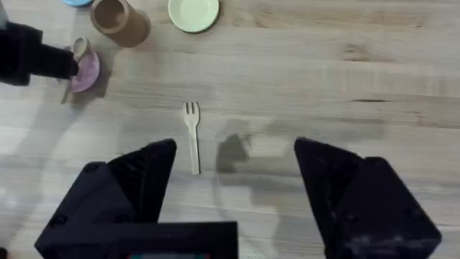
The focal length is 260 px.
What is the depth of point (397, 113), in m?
0.38
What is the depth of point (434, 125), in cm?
37.8
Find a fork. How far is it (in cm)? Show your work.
Location: (191, 135)
Edges: (191, 101), (192, 172)
Apparent size = √((192 - 191)² + (172 - 101)²) = 71 px
Actual size ≈ 10.9 cm
Depth = focal length · actual size / apparent size = 260 · 10.9 / 71 = 39.9 cm
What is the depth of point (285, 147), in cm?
39.5
